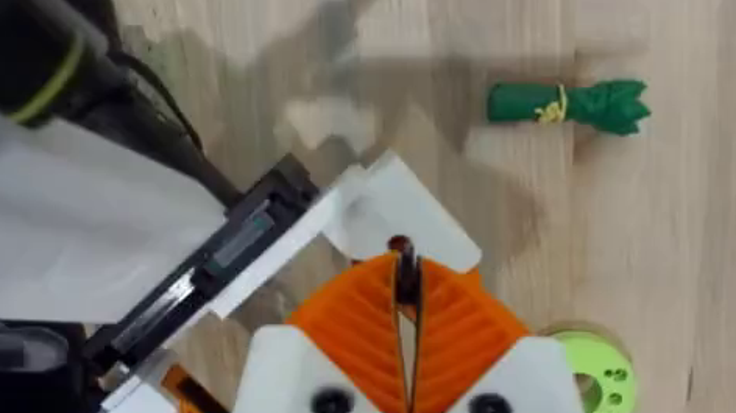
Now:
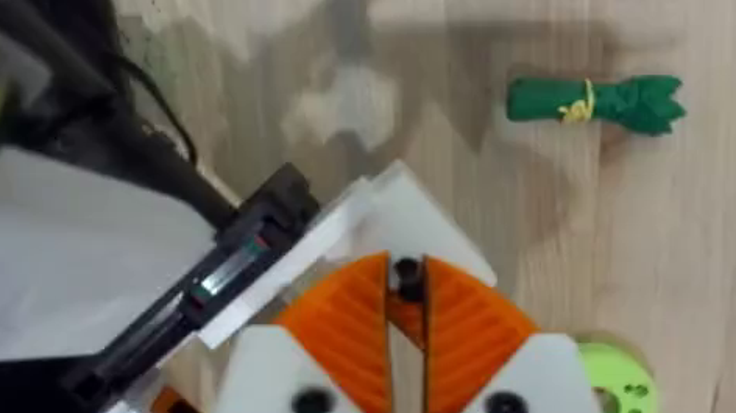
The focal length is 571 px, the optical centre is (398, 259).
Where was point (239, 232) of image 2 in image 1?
[247, 210]
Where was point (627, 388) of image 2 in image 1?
[607, 373]
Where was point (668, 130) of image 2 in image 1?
[635, 129]
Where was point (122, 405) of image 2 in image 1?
[135, 380]
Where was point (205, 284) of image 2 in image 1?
[216, 257]
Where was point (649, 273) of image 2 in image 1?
[623, 264]
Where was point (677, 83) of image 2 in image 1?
[642, 86]
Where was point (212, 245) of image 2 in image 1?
[223, 220]
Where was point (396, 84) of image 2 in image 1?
[383, 90]
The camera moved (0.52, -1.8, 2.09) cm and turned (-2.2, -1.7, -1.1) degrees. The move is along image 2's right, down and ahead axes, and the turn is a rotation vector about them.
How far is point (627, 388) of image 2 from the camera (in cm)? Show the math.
Match in image 1: (607, 373)
Lens distortion: small
With the camera's turn undone = (607, 373) rotated by (2.2, 1.7, 1.1) degrees = (623, 356)
Parallax in y = 356 - 388 = -32 px
Pixels from centre = 356 - 259 = 97 px
Depth = (focal length · move down - pixels from centre · move ahead) / parallax = (571 · (-1.8) - 97 · 2.09) / (-32) = (-1027.8 - 202.73) / (-32) = -1230.53 / (-32) = 38.5 cm
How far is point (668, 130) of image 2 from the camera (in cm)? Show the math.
Match in image 1: (635, 129)
Lens distortion: small
With the camera's turn undone = (635, 129) rotated by (2.2, 1.7, 1.1) degrees = (660, 109)
Parallax in y = 109 - 130 = -21 px
Pixels from centre = 109 - 259 = -150 px
Depth = (focal length · move down - pixels from centre · move ahead) / parallax = (571 · (-1.8) - (-150) · 2.09) / (-21) = (-1027.8 - (-313.5)) / (-21) = -714.3 / (-21) = 34.0 cm
